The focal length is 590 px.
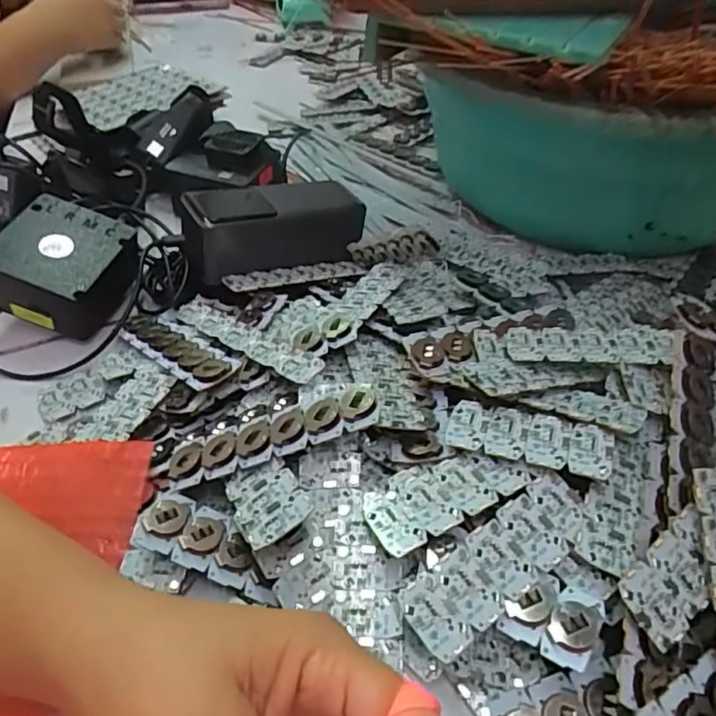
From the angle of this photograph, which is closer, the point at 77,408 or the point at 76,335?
the point at 77,408

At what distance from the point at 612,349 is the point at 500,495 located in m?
0.103

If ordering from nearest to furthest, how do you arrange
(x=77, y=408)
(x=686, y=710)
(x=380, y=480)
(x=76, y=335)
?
(x=686, y=710) < (x=380, y=480) < (x=77, y=408) < (x=76, y=335)

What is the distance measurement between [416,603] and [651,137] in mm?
295

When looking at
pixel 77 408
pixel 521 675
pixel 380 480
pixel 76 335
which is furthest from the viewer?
pixel 76 335

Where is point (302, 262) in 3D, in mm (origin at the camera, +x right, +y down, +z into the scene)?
(-41, -71, 434)

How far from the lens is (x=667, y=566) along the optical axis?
0.738 feet

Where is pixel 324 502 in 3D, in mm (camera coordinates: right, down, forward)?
(-16, 68, 276)

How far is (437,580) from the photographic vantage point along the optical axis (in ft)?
0.764

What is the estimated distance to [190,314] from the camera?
38.6 cm

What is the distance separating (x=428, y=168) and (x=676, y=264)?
0.236 metres

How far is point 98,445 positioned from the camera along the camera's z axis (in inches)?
11.97

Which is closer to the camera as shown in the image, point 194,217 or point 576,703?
point 576,703

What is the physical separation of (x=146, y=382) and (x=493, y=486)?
20.5cm

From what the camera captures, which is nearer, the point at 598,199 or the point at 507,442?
the point at 507,442

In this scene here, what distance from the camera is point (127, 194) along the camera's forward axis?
499mm

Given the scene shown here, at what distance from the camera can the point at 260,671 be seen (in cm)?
17.7

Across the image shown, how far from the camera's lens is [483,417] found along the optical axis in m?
0.278

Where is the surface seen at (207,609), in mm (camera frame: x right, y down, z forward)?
(-50, 84, 196)

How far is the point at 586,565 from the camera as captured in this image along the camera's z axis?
0.242 metres

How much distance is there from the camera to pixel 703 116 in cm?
33.5

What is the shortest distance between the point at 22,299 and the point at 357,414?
24.4 cm

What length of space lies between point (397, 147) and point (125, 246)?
0.302 metres
